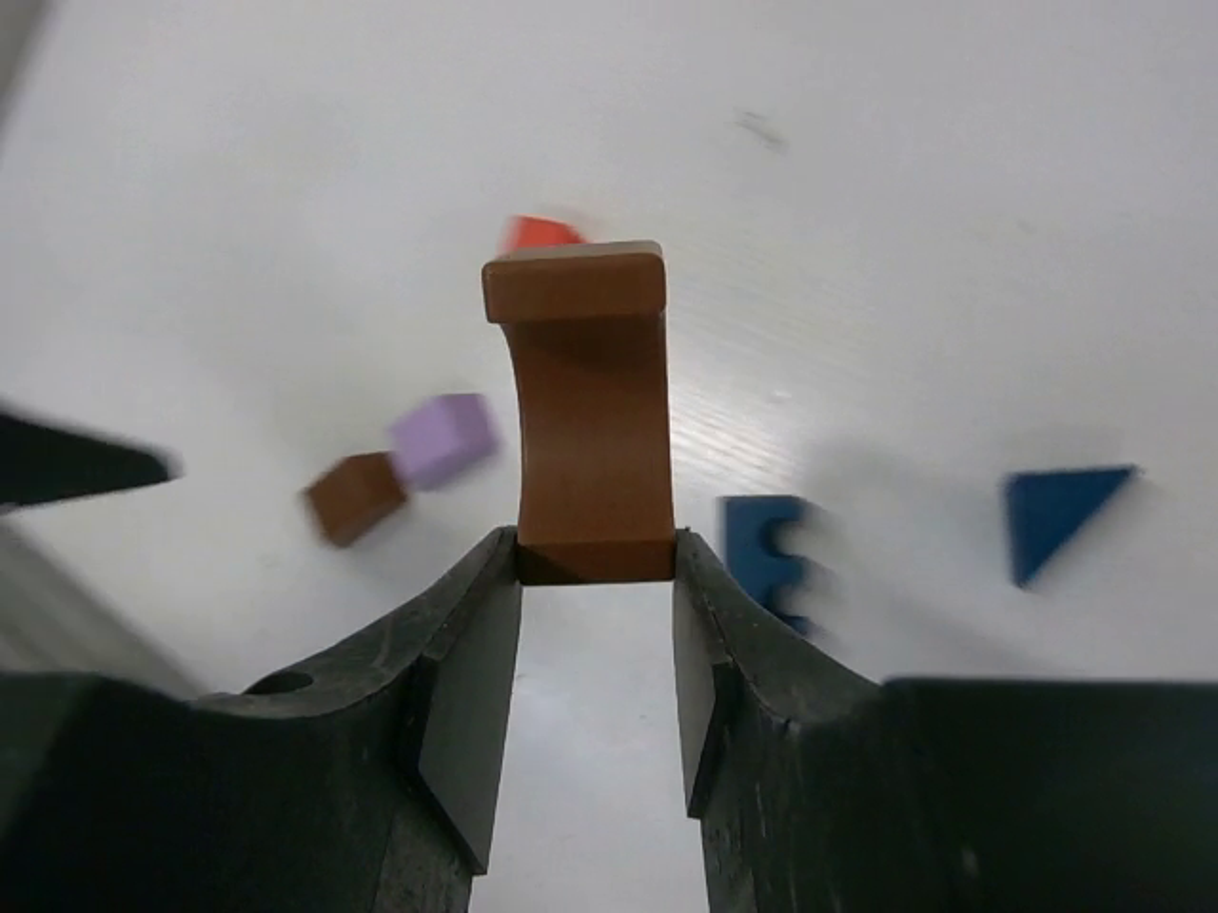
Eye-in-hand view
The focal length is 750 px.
Is the blue block at <1051, 505> lost if only the left half of the frame is kept?
Answer:
Yes
To make 'the blue block at <1051, 505> is ___ the camera than the brown block at <577, 309>' false, which would you put in the blank, closer to or farther from?
Answer:
Closer to
In a camera frame with z pointing forward, is the z-offset from the brown block at <577, 309> to the blue block at <1051, 505> negative or positive?
Answer:
Positive
If the purple block at <446, 436> is tapped gently on its left side as the camera sees it, so it shifts a bit, are the blue block at <1051, 505> and the purple block at <446, 436> further apart or closer together afterwards?
Answer:
Closer together
